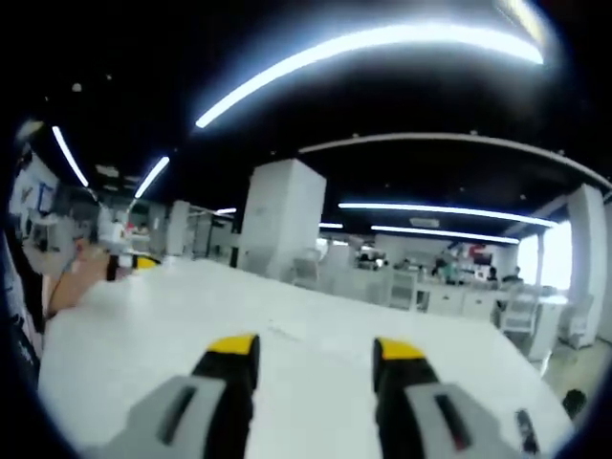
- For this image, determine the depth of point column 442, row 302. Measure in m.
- It's 1.861 m away.
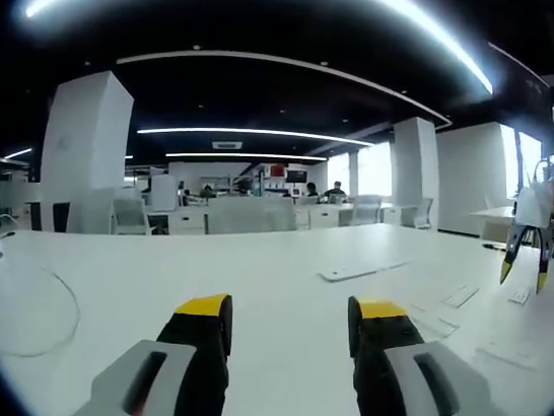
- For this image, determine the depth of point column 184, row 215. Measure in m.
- It's 2.230 m away.
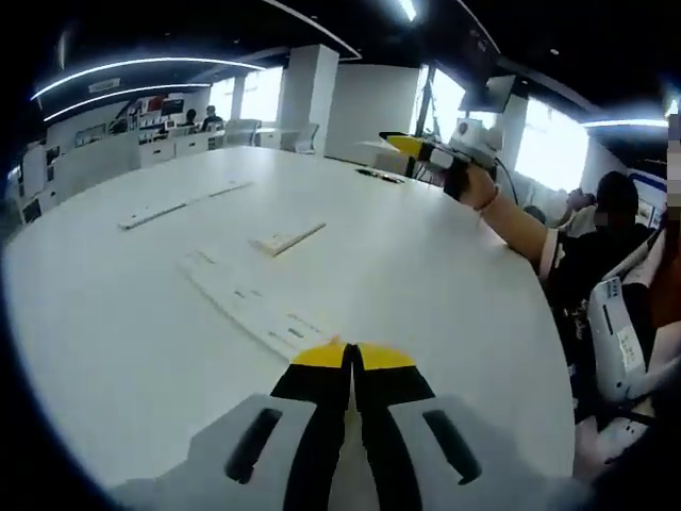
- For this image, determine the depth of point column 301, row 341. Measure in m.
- It's 0.153 m away.
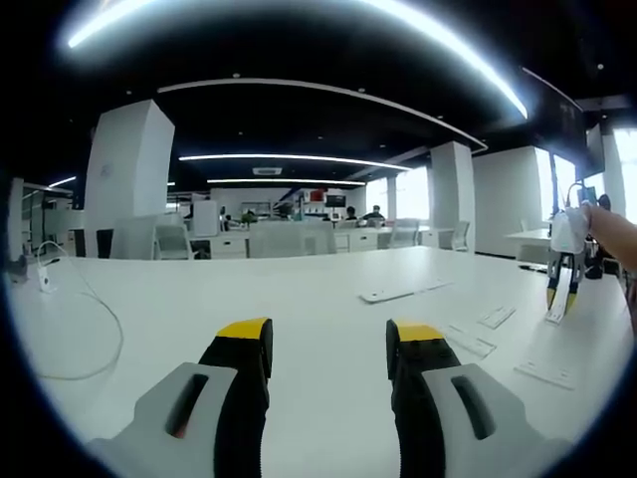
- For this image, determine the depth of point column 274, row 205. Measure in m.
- It's 5.348 m away.
